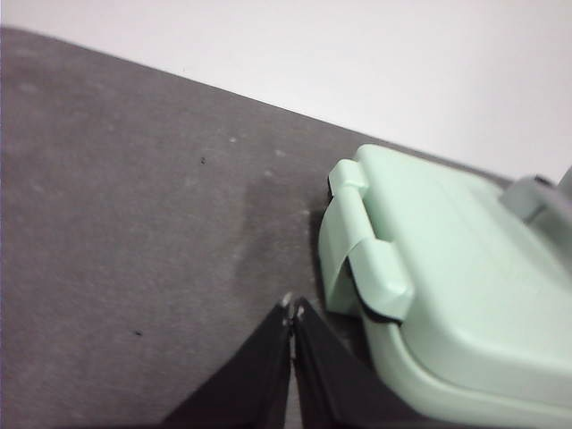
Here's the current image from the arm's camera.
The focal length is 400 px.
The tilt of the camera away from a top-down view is 59°.
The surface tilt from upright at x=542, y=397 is 0°.
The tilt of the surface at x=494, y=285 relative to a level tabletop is 1°.
